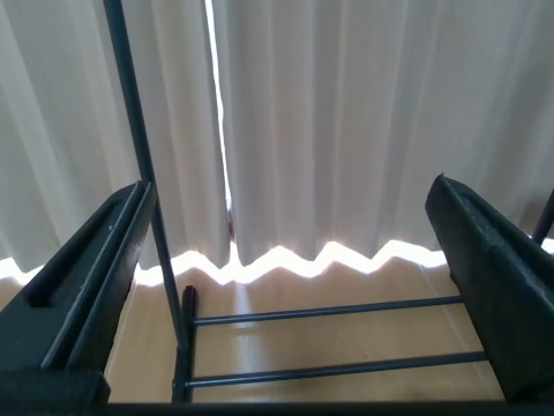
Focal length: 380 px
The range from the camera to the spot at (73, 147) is 79.4 centimeters.
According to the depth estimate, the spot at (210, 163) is 83.4 centimeters from the camera.
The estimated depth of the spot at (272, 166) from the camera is 86.4 centimeters.
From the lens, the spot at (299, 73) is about 74.0 centimeters away.
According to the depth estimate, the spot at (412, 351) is 82.1 centimeters from the camera.
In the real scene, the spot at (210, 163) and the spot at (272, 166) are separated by 14.2 centimeters, point to point.
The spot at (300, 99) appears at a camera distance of 77.0 centimeters.
